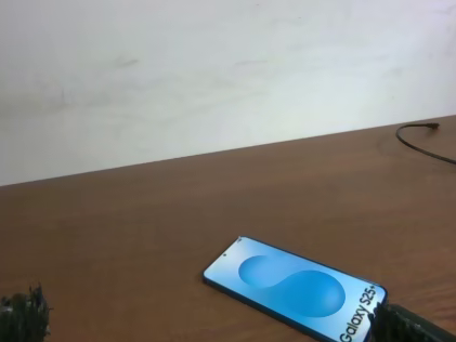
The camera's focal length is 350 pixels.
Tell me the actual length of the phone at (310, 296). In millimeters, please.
155

